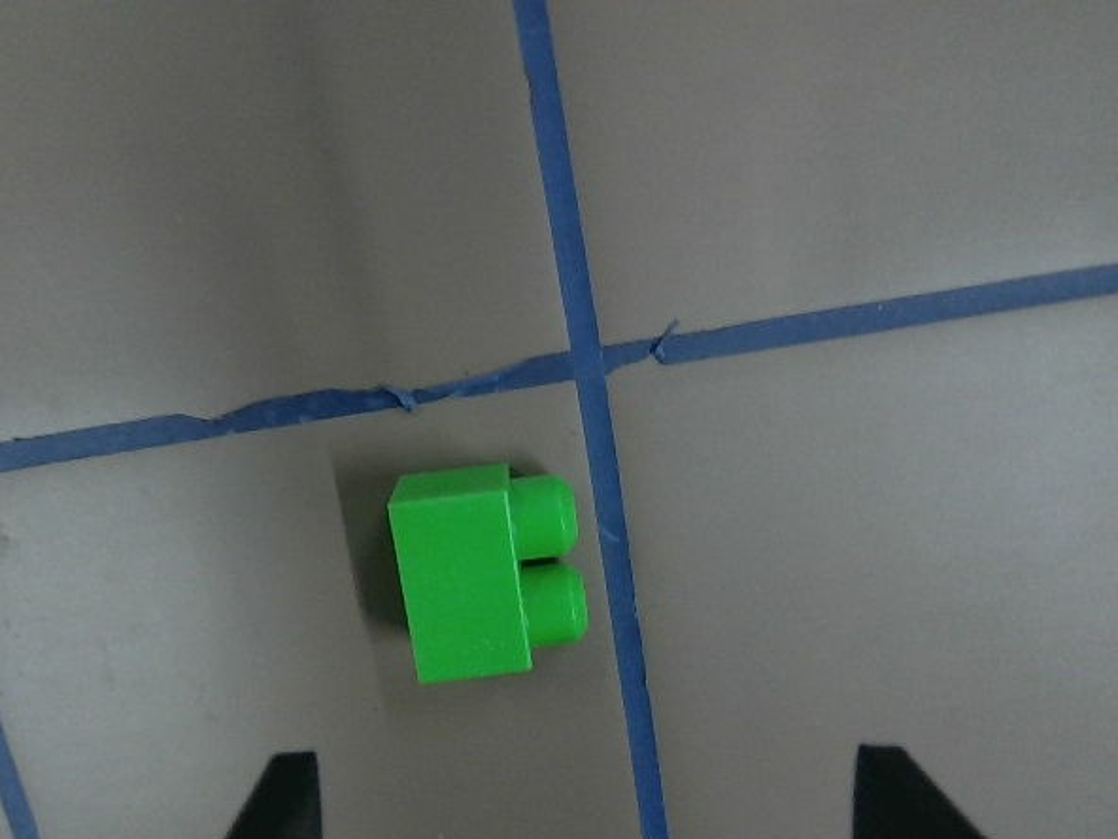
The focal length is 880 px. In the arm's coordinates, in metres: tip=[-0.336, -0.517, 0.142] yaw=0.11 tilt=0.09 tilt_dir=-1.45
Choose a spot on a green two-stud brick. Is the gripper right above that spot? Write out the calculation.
Green two-stud brick: at (471, 575)
Spot straight below the gripper: (554, 558)
Offset right in the picture ≈ -0.026 m
Offset up in the picture ≈ -0.002 m
Picture right, in the arm's axes = (cos(yaw), sin(yaw)) = (cos(0.11), sin(0.11)) = (0.994, 0.110)
Picture up, in the arm's axes = (-sin(yaw), cos(yaw)) = (-0.110, 0.994)
Move = offset right * picture right + offset up * picture up = -0.026 * (0.994, 0.110) + (-0.002) * (-0.110, 0.994) = (-0.026, -0.005) m
New position = tip + move = (-0.336, -0.517) + (-0.026, -0.005) = (-0.362, -0.522) m
Length of the move = sqrt((-0.026)^2 + (-0.005)^2) = 0.026 m
Lined up (within 0.02 m)? 0.026 >= 0.02, so no
